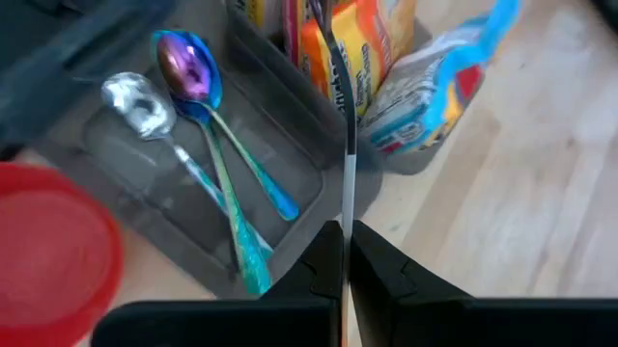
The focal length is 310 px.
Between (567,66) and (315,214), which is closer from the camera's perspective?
(315,214)

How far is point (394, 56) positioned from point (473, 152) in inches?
7.09

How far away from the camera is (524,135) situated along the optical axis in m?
0.401

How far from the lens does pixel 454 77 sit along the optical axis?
0.205 metres

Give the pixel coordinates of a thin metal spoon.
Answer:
(346, 173)

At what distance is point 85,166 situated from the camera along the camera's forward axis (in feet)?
0.738

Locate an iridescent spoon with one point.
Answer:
[189, 71]

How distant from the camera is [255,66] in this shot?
249 mm

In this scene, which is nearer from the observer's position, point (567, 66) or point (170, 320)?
point (170, 320)

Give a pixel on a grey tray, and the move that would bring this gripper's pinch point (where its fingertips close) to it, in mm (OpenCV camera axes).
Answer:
(116, 145), offset (-159, -43, 127)

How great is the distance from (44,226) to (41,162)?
0.045 metres

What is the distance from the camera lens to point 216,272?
9.85 inches

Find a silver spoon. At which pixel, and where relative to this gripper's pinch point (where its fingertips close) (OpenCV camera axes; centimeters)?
(135,96), offset (-13.7, -7.7, 11.4)

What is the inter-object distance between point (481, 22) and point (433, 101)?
0.278 feet

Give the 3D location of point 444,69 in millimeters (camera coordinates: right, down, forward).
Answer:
(86, -70, 202)

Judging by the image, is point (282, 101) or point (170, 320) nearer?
point (170, 320)

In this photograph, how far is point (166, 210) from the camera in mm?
246

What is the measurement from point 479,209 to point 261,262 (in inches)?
10.63

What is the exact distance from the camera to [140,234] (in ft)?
0.791

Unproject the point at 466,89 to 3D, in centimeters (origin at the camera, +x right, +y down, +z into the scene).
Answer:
(10.6, -6.0, 21.2)

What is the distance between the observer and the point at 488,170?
1.228 ft
